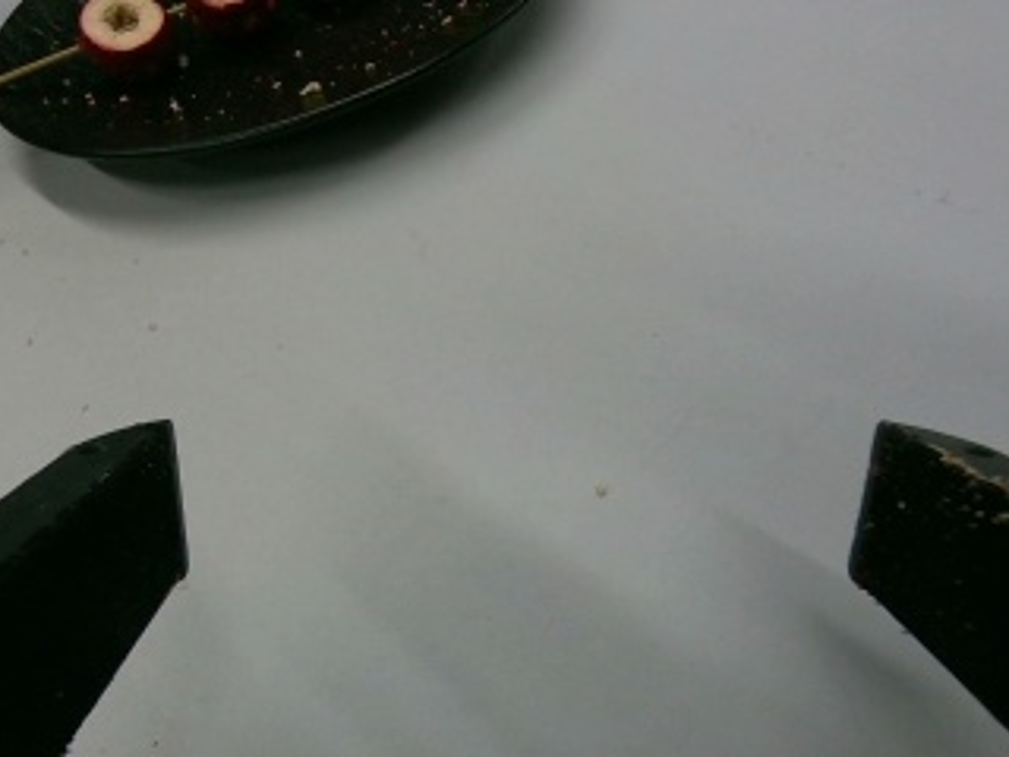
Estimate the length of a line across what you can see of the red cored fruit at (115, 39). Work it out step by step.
Actual size ≈ 2.8 cm
Edges: (80, 39), (174, 39)
Size in pixels = 174 - 80 = 94 px
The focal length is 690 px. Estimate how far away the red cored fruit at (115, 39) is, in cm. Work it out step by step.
Depth = focal length * actual size / size in pixels = 690 * 2.8 / 94 = 20.6 cm
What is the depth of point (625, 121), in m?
0.18
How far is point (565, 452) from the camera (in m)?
0.13
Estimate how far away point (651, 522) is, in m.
0.12
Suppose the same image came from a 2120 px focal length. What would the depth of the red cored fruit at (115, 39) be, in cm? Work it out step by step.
Depth = focal length * actual size / size in pixels = 2120 * 2.8 / 94 = 63.1 cm
